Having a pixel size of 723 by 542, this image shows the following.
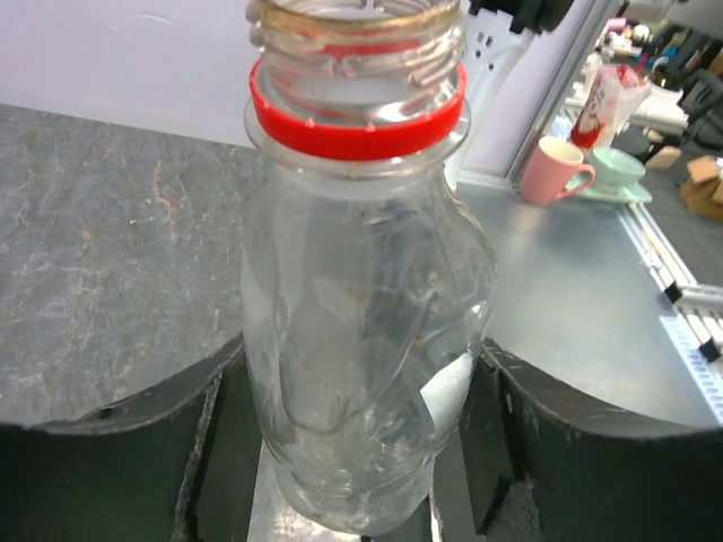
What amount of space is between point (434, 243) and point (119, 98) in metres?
0.859

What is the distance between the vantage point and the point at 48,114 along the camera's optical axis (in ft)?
2.374

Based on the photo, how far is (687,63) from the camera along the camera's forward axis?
3.832 feet

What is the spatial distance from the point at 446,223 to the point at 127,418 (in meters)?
0.063

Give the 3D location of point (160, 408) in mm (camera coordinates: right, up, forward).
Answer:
(-37, -24, 78)

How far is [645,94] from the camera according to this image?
0.888 m

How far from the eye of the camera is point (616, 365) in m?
0.598

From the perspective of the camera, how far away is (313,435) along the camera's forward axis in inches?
3.50

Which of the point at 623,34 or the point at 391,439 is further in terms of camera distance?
the point at 623,34

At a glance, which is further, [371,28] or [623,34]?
[623,34]

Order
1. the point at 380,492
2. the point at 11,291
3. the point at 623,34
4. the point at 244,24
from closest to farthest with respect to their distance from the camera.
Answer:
the point at 380,492
the point at 11,291
the point at 244,24
the point at 623,34

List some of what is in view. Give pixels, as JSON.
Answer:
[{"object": "clear bottle", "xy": [363, 339]}]

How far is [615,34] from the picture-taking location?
1128 mm

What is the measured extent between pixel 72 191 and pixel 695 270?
265.3 centimetres

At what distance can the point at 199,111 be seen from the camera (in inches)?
30.33

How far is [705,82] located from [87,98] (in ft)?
6.273

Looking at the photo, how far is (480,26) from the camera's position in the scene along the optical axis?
421mm

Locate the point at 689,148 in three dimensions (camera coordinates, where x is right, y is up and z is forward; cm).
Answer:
(244.1, 94.3, 332.3)
